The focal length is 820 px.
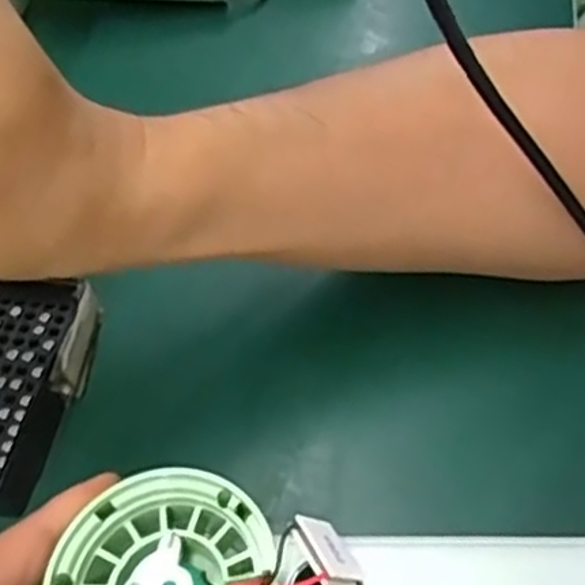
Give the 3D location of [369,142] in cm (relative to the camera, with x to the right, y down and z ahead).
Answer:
(2.5, -4.9, 26.4)

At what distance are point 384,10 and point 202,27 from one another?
4.23 inches

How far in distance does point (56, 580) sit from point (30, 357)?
0.364ft

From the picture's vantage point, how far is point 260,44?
47.1 cm

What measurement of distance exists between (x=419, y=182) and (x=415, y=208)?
1.0 cm

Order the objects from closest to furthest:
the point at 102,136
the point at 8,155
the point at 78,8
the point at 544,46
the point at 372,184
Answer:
the point at 8,155
the point at 102,136
the point at 372,184
the point at 544,46
the point at 78,8

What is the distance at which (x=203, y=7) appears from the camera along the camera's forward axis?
18.39 inches

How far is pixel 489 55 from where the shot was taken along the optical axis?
11.18 inches

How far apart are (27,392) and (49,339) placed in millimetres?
23

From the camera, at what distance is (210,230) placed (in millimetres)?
253

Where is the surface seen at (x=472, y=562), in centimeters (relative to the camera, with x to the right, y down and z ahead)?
(5.4, 8.0, 24.1)

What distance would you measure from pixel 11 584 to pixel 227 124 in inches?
5.47

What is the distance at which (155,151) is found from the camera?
0.771 feet

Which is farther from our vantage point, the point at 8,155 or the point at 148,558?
the point at 148,558

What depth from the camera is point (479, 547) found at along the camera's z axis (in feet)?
0.801

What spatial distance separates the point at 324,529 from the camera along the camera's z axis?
9.32 inches

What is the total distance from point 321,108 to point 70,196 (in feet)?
0.294

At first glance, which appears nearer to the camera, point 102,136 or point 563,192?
point 102,136

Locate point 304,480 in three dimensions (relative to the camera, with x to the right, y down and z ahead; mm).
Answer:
(5, 69, 303)

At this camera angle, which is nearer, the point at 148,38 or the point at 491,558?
the point at 491,558

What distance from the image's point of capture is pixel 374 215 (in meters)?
0.275

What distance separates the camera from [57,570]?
0.770 feet

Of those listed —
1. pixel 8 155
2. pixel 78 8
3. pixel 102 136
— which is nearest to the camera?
pixel 8 155
